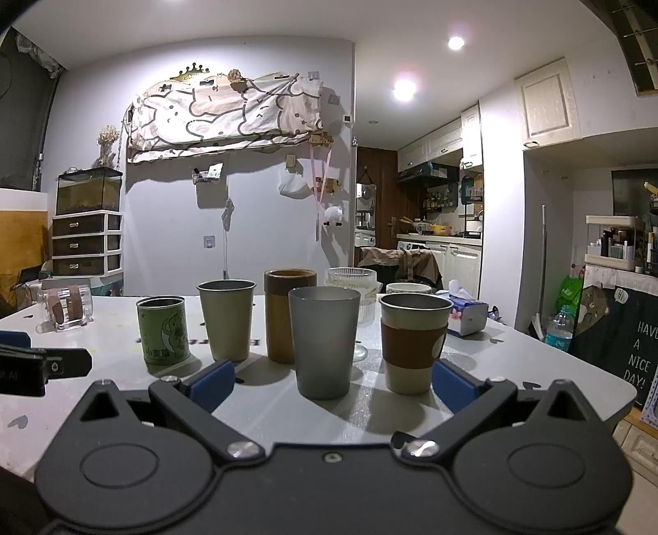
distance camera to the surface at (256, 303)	0.75 metres
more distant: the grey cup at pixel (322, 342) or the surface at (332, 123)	the surface at (332, 123)
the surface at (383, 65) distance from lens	1.56 metres
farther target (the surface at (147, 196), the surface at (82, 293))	the surface at (147, 196)
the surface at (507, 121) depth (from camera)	1.58 metres
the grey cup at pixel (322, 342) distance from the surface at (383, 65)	1.94 metres
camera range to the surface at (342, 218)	1.45 metres
